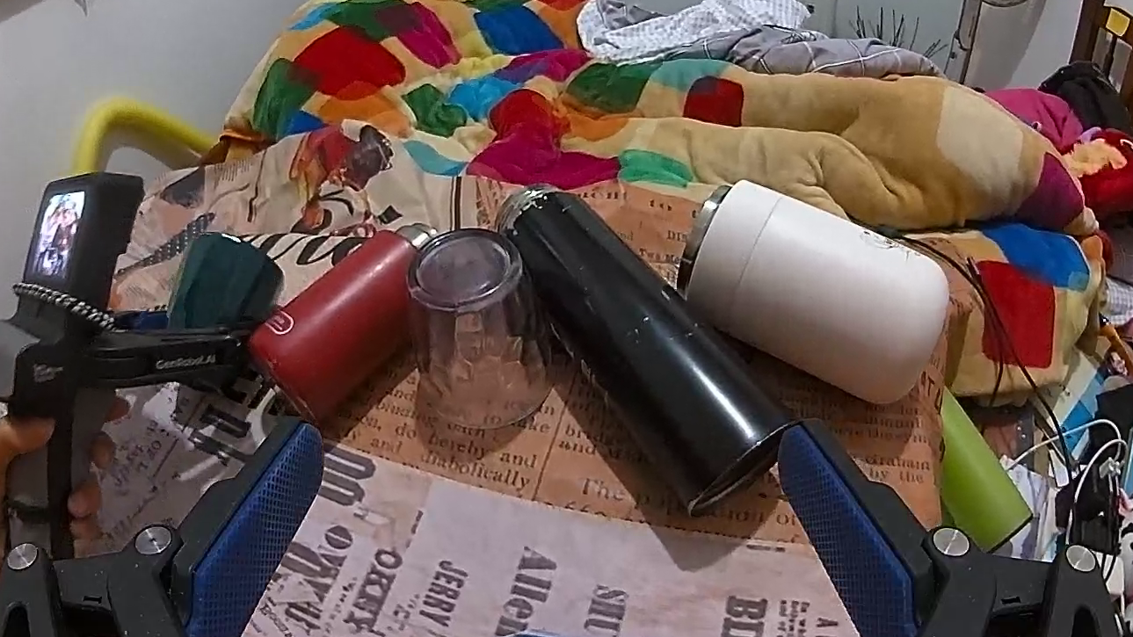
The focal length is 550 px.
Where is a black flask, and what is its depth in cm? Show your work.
Position in the image: (642, 343)
Edges: (590, 373), (685, 303)
Span in pixels = √((685 - 590)² + (373 - 303)²) = 118 px
Physical span ≈ 5.5 cm
Depth = focal length × physical span / span in pixels = 550 × 5.5 / 118 = 25.6 cm
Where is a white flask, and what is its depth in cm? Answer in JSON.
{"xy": [818, 291], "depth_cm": 23.5}
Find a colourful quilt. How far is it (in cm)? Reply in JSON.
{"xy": [563, 89], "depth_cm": 76.9}
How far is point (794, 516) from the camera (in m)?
0.22
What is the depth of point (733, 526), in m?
0.22
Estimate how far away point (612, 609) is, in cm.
20.1
